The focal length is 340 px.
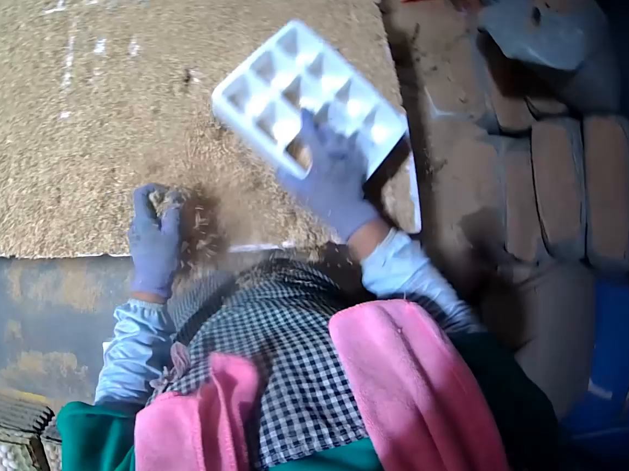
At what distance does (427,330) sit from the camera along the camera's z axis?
0.27m

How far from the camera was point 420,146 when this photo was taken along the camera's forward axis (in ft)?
5.29

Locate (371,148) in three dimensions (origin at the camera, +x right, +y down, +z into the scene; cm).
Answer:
(9.0, -12.9, 49.5)

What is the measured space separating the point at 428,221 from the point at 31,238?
1.60 metres

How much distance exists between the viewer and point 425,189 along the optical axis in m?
1.64

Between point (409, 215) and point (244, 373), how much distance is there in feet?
1.51

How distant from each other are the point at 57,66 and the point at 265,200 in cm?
45.8

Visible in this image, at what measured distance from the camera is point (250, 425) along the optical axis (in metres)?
0.23

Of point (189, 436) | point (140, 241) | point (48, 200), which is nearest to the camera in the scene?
point (189, 436)

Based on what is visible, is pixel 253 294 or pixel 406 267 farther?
pixel 253 294

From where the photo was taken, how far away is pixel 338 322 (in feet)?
0.98

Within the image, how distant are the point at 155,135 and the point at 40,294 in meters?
1.22

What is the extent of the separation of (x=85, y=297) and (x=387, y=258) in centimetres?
135.7

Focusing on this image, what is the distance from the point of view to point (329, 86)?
50.7 cm

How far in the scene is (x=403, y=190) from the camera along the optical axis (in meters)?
0.61

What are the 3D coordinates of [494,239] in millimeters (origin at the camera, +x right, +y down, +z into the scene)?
(933, 36, 1541)

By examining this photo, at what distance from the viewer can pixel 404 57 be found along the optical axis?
144.2cm

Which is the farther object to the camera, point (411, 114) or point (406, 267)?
point (411, 114)

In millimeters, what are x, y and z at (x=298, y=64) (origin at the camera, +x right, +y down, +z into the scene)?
(-15, -268, 479)

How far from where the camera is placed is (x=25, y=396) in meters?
1.02

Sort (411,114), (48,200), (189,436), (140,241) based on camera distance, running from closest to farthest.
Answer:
(189,436) < (140,241) < (48,200) < (411,114)

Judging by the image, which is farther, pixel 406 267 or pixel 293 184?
pixel 293 184

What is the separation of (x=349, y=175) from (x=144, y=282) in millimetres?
293
